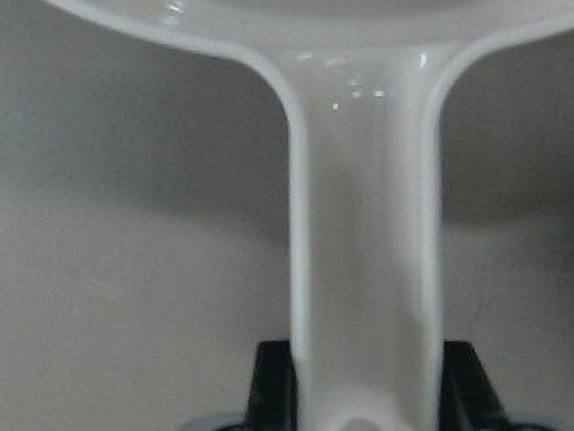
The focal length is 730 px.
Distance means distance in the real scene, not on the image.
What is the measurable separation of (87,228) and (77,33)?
60 millimetres

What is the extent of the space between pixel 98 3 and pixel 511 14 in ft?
0.30

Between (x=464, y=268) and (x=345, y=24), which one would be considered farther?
(x=464, y=268)

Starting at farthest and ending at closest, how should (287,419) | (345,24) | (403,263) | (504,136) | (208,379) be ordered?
(208,379) → (504,136) → (345,24) → (403,263) → (287,419)

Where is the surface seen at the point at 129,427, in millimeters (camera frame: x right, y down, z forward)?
(-52, 71, 242)

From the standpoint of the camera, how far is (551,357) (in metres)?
0.22

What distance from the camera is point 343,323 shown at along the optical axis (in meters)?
0.15

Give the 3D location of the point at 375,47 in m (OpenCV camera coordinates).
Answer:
(0.019, -0.036, 0.155)

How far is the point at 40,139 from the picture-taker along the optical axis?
0.23 m

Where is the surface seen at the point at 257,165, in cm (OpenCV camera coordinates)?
(-0.9, -1.5, 22.3)

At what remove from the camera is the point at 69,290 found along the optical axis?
238 mm

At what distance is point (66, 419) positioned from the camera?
246 mm

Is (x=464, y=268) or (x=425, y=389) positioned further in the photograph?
(x=464, y=268)

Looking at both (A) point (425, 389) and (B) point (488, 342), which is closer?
(A) point (425, 389)

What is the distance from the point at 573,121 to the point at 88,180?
148mm

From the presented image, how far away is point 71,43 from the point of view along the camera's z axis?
226 millimetres

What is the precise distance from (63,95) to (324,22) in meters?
0.09

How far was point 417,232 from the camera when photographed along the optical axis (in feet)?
0.49

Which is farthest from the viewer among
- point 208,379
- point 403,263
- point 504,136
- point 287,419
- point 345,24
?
point 208,379

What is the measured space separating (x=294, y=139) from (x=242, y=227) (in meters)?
0.08

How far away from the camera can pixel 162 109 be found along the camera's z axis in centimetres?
22.5

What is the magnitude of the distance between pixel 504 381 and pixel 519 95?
88 millimetres

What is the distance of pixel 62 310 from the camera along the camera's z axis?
0.24 m
